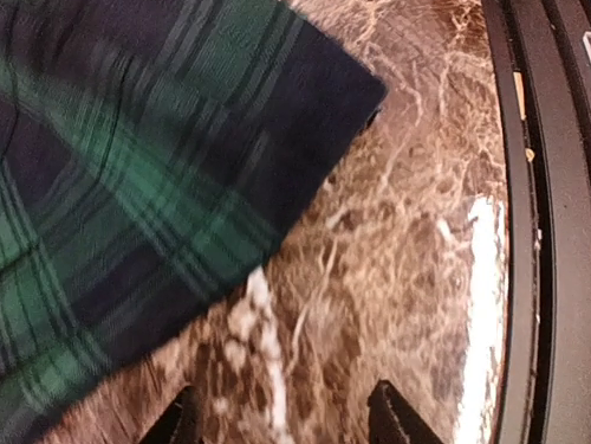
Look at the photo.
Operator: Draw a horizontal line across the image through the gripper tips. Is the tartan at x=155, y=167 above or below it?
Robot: Above
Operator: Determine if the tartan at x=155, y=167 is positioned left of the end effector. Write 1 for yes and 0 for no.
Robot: 1
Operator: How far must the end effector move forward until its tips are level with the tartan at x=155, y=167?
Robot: About 8.9cm
